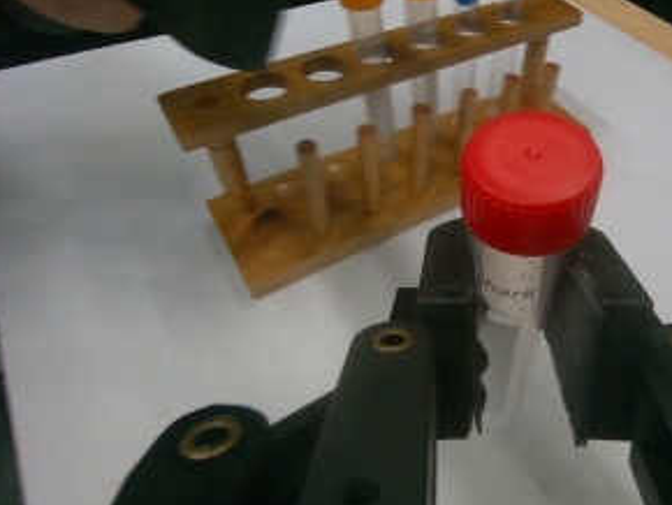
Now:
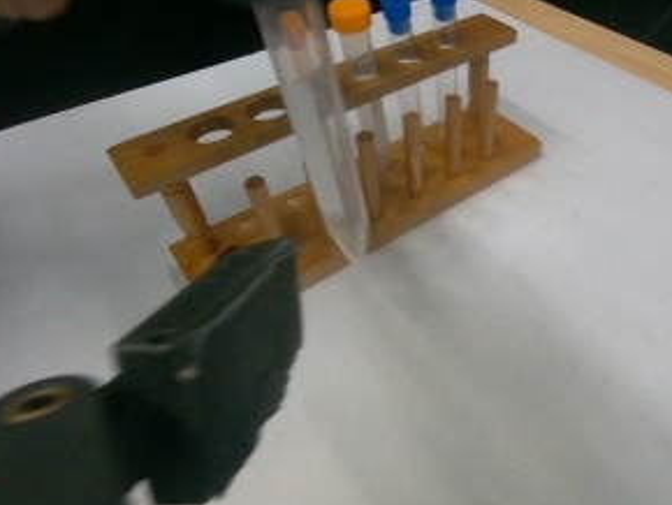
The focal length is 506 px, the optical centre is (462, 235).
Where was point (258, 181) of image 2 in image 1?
[310, 145]
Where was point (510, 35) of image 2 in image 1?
[575, 17]
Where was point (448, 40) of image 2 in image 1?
[512, 16]
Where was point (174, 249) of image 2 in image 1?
[212, 204]
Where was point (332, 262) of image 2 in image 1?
[370, 235]
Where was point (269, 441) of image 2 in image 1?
hidden
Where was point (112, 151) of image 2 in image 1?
[163, 99]
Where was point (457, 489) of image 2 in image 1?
[488, 483]
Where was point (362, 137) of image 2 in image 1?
[418, 110]
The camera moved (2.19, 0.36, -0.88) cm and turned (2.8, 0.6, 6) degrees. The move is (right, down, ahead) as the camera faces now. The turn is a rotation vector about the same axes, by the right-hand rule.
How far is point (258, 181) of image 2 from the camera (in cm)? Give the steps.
Match in image 1: (310, 145)
Lens distortion: small
Corrected for the turn = (310, 145) rotated by (-2.8, -0.6, -6) degrees = (298, 187)
Parallax in x = 298 − 258 = 40 px
Pixels from centre = 298 − 462 = -164 px
Depth = (focal length × move right − pixels from centre × move ahead) ÷ parallax = (506 × 2.19 − (-164) × (-0.88)) ÷ 40 = (1108.14 − 144.32) ÷ 40 = 963.82 ÷ 40 = 24.1 cm
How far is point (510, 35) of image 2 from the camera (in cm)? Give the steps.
Match in image 1: (575, 17)
Lens distortion: small
Corrected for the turn = (575, 17) rotated by (-2.8, -0.6, -6) degrees = (546, 36)
Parallax in x = 546 − 510 = 36 px
Pixels from centre = 546 − 462 = 84 px
Depth = (focal length × move right − pixels from centre × move ahead) ÷ parallax = (506 × 2.19 − 84 × (-0.88)) ÷ 36 = (1108.14 − (-73.92)) ÷ 36 = 1182.06 ÷ 36 = 32.8 cm
